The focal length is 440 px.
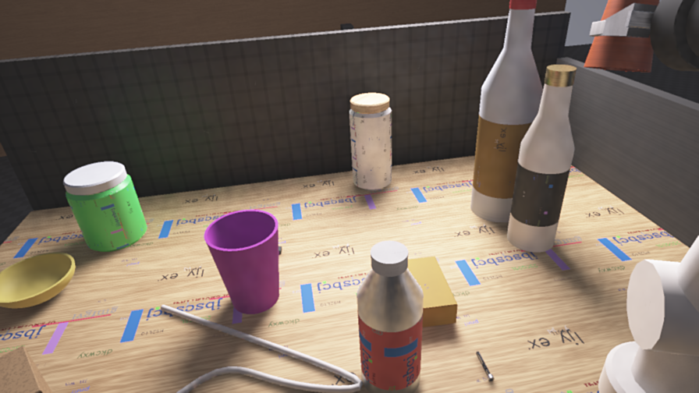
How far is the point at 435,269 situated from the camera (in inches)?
20.13

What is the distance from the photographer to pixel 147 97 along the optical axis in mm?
709

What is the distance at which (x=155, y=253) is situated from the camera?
61.8cm

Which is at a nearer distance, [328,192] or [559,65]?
[559,65]

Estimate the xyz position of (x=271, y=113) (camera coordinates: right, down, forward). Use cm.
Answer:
(-13.5, -14.3, 75.6)

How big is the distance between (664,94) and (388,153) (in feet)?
1.26

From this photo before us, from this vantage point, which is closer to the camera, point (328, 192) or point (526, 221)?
point (526, 221)

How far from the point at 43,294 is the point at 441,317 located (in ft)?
1.52

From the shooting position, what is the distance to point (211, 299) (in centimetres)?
53.0

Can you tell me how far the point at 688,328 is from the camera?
298 millimetres

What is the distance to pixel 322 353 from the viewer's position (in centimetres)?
45.0

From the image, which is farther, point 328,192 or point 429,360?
point 328,192

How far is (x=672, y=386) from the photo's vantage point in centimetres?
33.6

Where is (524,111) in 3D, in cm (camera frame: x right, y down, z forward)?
(22.1, -10.7, 55.4)

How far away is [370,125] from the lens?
2.215 feet

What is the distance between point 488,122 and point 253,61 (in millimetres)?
382

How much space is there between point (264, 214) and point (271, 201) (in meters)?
0.22
